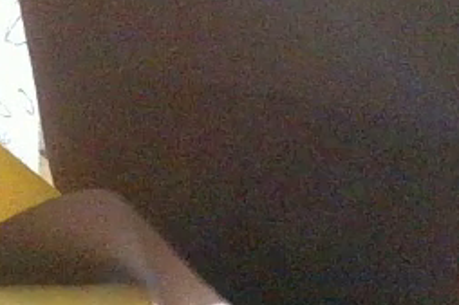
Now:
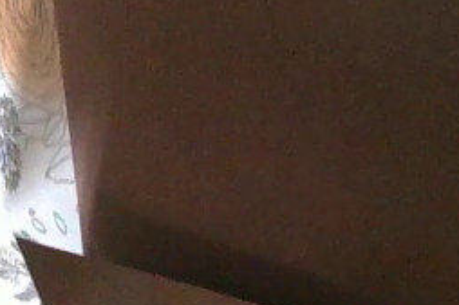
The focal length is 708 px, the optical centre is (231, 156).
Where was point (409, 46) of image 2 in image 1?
moved
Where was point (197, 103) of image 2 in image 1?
out of view
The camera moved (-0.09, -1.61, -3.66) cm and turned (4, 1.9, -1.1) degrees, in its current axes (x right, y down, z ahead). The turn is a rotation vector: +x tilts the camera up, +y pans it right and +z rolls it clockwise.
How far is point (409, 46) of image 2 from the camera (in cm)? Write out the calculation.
In image 1: it moved, so can't triangulate
Depth by eye ≈ 8.3 cm
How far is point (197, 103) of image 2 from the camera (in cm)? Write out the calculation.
In image 1: out of view, so can't triangulate
Depth by eye ≈ 11.2 cm
